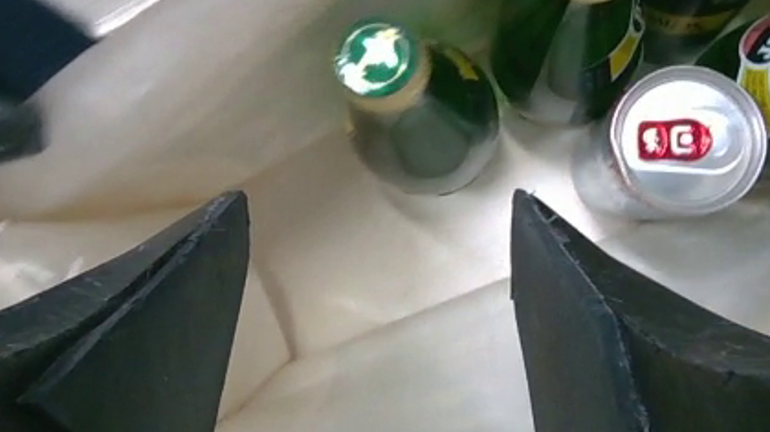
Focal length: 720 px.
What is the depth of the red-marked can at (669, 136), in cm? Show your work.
True span ~ 5.2 cm
Opposite edges: (669, 68), (669, 216)
Apparent span = 216 - 68 = 148 px
Depth = focal length * true span / apparent span = 720 * 5.2 / 148 = 25.3 cm
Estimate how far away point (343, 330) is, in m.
0.38
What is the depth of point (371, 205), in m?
0.39
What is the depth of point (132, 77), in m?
0.20
